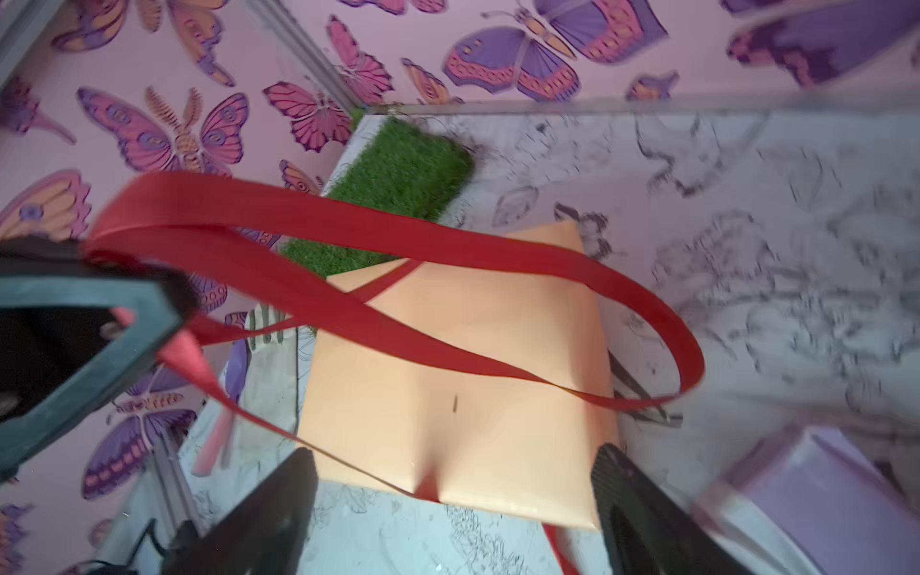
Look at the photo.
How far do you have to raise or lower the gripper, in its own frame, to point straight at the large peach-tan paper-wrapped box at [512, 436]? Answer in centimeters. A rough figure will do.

7 centimeters down

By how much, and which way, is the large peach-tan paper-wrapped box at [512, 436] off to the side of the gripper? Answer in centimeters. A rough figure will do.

3 centimeters to the right

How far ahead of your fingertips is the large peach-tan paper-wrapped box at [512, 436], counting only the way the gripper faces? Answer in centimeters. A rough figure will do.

7 centimeters

